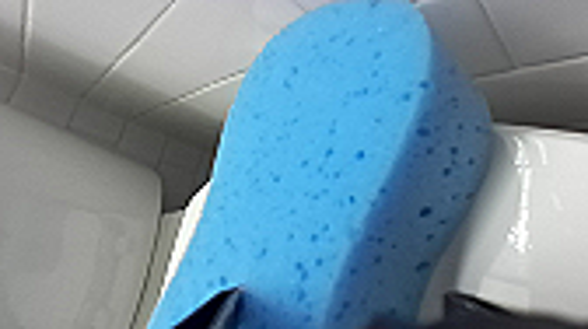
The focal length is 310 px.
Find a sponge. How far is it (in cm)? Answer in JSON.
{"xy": [351, 166], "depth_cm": 9.6}
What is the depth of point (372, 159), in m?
0.09
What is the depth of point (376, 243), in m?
0.09
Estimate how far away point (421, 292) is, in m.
0.12
